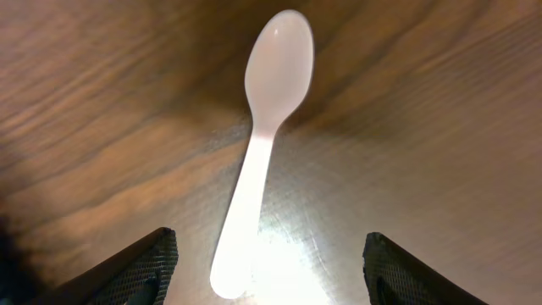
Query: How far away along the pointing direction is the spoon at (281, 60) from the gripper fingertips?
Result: Roughly 8.0 cm
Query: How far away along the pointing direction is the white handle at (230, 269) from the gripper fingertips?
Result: Roughly 5.0 cm
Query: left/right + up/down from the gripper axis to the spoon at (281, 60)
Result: Right 0.6 cm, up 5.4 cm
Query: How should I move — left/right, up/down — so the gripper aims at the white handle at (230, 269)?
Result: Left 2.3 cm, down 6.4 cm
